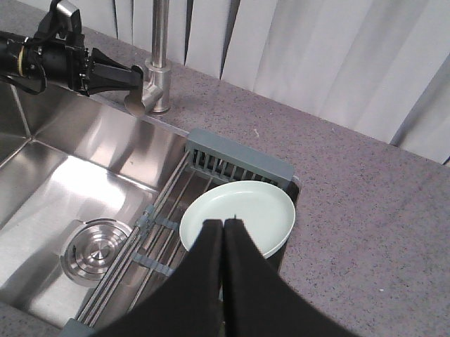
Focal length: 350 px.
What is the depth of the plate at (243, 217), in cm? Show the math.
True size ~ 17.9 cm
Endpoints: (185, 212), (293, 222)
Size in pixels = sqrt((293 - 185)**2 + (222 - 212)**2) = 108 px
Distance from the camera = focal length * true size / size in pixels = 350 * 17.9 / 108 = 58.0 cm
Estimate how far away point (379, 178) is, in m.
0.618
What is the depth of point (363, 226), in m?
0.545
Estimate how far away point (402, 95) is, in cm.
60.5
